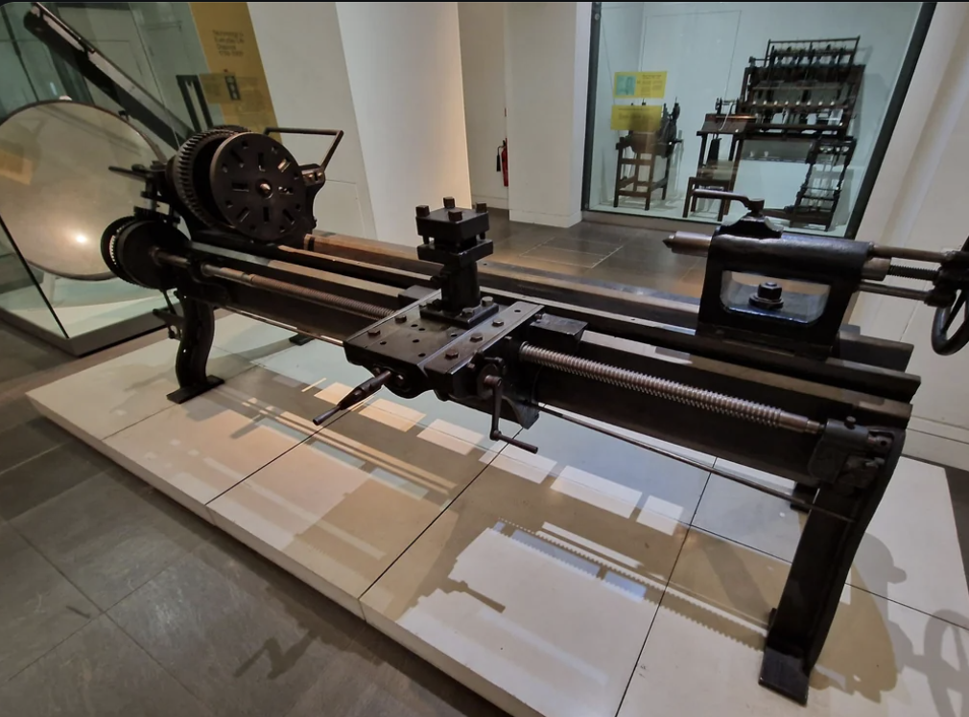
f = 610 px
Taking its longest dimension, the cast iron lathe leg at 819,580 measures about 0.72 m.
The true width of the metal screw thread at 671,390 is 0.04 m.
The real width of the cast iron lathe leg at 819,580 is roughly 0.14 m.
